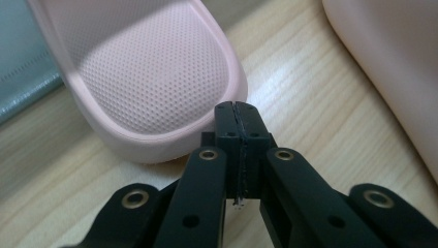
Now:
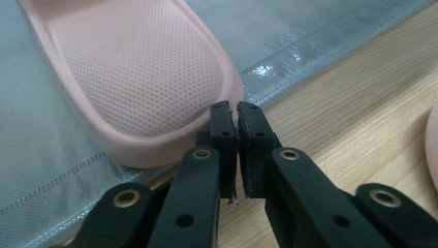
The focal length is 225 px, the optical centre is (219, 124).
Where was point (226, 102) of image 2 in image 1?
on the gripper
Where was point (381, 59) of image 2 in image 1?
out of view
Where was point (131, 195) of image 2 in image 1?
on the gripper
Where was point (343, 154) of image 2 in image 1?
[264, 14]
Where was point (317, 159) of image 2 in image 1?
[244, 19]
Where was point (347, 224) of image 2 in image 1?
on the gripper
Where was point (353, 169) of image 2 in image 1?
[272, 22]
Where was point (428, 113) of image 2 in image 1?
out of view
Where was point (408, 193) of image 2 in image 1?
[312, 31]
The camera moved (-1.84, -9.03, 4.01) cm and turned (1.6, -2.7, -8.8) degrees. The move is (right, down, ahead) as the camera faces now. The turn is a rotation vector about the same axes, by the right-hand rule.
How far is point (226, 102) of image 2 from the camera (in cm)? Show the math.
Same point in image 1: it moves with the camera, so can't triangulate
Depth by eye ≈ 10.1 cm
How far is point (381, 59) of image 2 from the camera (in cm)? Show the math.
Same point in image 1: out of view, so can't triangulate
Depth by eye ≈ 16.1 cm
